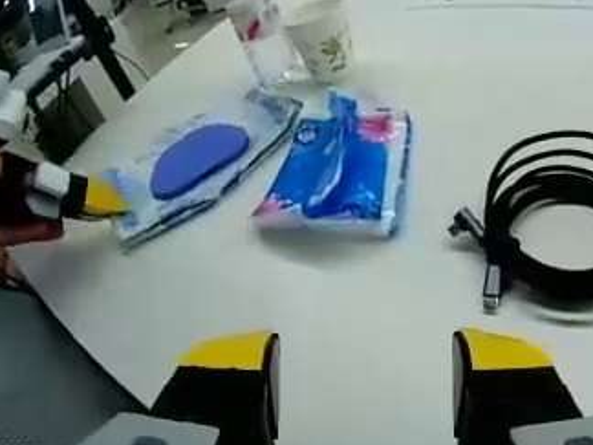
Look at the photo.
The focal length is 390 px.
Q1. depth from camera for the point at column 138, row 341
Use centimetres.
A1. 26.6 centimetres

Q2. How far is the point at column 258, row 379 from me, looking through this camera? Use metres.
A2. 0.085 metres

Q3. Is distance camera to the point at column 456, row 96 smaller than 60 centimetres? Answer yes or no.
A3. yes

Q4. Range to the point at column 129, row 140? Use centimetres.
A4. 50.9 centimetres

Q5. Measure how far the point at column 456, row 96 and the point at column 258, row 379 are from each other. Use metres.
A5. 0.311 metres

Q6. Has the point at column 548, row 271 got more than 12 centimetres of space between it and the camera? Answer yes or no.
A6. yes

